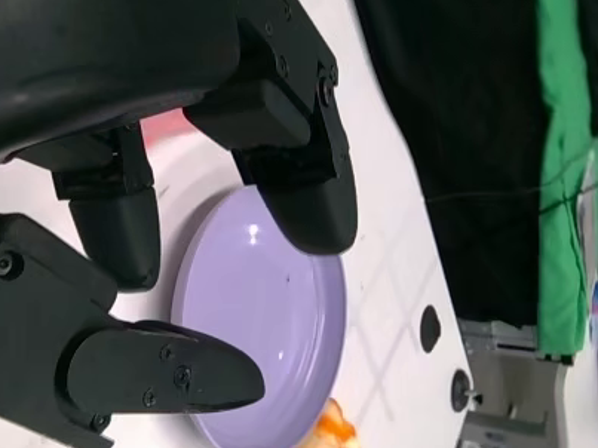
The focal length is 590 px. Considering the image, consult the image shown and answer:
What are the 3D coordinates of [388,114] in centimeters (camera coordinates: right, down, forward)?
(9.2, -11.5, 63.0)

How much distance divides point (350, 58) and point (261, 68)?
460mm

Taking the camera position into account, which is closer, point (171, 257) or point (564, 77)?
point (171, 257)

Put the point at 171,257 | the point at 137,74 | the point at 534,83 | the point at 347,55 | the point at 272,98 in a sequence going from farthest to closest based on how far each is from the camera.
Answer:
the point at 534,83 → the point at 347,55 → the point at 171,257 → the point at 272,98 → the point at 137,74

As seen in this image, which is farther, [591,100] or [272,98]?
[591,100]

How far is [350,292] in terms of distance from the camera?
1.818ft

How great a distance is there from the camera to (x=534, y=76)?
33.71 inches

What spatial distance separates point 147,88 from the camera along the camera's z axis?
78 mm

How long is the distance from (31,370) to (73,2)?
5.3 cm

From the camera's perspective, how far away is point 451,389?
2.567ft

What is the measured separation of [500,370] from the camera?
318.3 centimetres

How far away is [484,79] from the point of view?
0.871 metres

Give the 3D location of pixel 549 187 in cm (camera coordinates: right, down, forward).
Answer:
(37.9, -5.5, 92.6)

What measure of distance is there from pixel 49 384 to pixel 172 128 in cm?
29.1

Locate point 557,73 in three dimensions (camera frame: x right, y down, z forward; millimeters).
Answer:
(365, -214, 867)

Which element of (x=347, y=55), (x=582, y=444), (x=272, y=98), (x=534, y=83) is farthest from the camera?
(x=582, y=444)

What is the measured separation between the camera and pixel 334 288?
0.490 metres

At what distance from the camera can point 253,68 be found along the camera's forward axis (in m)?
0.122

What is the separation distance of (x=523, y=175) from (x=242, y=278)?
645mm

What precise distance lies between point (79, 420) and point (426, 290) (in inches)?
25.51

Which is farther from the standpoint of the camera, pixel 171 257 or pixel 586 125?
pixel 586 125

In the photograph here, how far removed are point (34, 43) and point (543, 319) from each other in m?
1.078

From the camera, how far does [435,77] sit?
34.98 inches
